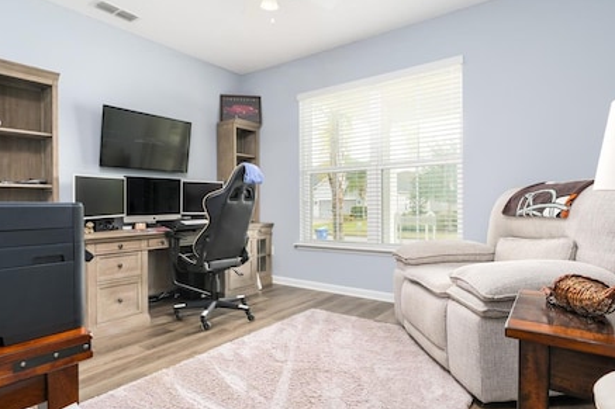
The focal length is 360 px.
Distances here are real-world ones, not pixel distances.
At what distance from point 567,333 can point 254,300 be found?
2.99 metres

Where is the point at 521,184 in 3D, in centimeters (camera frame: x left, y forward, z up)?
(-170, 302, 16)

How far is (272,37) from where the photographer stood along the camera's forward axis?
3707 millimetres

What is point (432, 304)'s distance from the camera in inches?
85.4

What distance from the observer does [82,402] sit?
167 centimetres

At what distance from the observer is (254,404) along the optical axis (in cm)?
170

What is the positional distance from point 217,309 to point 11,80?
2.46 metres

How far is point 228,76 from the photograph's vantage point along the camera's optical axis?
4625 mm

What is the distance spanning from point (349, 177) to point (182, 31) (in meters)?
2.26

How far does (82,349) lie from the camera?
0.73 metres

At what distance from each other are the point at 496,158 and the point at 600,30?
3.57ft

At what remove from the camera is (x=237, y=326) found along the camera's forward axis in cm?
282

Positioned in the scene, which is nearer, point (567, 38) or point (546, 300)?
point (546, 300)

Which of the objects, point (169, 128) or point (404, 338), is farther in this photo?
point (169, 128)

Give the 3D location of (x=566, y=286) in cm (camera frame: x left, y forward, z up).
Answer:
(-81, 119, -26)

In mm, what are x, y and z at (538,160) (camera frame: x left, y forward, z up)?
(-1794, 2959, 341)

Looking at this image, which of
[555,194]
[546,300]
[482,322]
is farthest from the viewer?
[555,194]

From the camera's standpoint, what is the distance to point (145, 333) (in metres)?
2.65

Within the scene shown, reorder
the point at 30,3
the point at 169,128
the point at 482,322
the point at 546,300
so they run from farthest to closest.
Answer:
the point at 169,128 > the point at 30,3 > the point at 482,322 > the point at 546,300

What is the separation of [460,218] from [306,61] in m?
2.44

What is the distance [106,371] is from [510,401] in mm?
2104

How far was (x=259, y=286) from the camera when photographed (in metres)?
3.94
